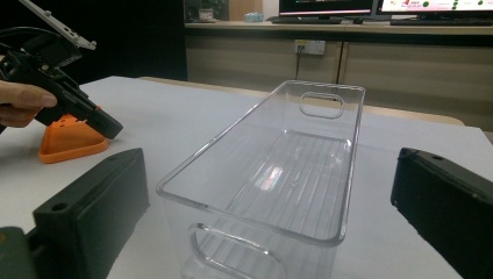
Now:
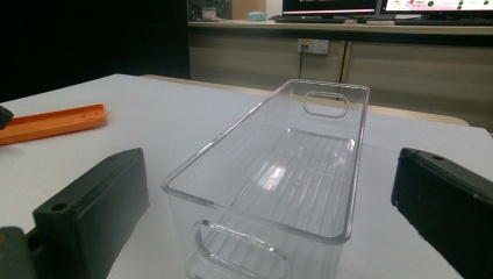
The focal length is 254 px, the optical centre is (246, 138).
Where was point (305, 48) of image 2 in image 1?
[302, 49]
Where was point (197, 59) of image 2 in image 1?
[194, 61]
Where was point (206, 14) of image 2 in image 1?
[203, 15]
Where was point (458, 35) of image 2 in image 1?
[453, 35]
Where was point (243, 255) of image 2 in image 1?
[240, 257]
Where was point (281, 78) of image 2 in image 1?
[279, 79]
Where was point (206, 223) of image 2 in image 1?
[201, 227]
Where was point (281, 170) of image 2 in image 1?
[278, 171]
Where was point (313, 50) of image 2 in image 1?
[310, 51]
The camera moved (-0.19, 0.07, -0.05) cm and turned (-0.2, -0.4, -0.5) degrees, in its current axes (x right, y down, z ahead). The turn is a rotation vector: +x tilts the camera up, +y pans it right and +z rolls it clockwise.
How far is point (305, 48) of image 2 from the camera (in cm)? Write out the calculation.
Same point in image 1: (302, 49)
Lens distortion: small
Without the rotation = (302, 49) rotated by (0.2, 0.4, 0.5) degrees = (305, 48)
Parallax in x = 305 − 305 = 0 px, too small to triangulate
Depth by eye ≈ 144.3 cm
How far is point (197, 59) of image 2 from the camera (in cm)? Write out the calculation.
Same point in image 1: (194, 61)
Lens distortion: small
Without the rotation = (194, 61) rotated by (0.2, 0.4, 0.5) degrees = (196, 60)
Parallax in x = 196 − 197 = -1 px, too small to triangulate
Depth by eye ≈ 180.1 cm
